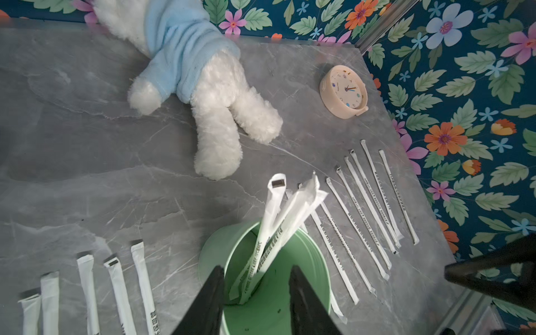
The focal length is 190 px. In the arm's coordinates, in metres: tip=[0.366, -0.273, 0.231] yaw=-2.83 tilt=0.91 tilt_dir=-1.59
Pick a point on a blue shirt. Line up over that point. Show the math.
Blue shirt: at (183, 37)
Where the gripper would land: (205, 256)
Error right in the image ~ -0.066 m
Error up in the image ~ 0.257 m
Image right, in the arm's axes = (cos(yaw), sin(yaw)) = (cos(-2.83), sin(-2.83)) = (-0.952, -0.307)
Image up, in the arm's axes = (-sin(yaw), cos(yaw)) = (0.307, -0.952)
Move = error right * image right + error up * image up = -0.066 * (-0.952, -0.307) + 0.257 * (0.307, -0.952) = (0.142, -0.224) m
New position = tip + move = (0.366, -0.273) + (0.142, -0.224) = (0.508, -0.497) m
Distance to move = sqrt(0.142**2 + (-0.224)**2) = 0.265 m
Lined up before moving (within 0.02 m)? 0.265 >= 0.02, so no
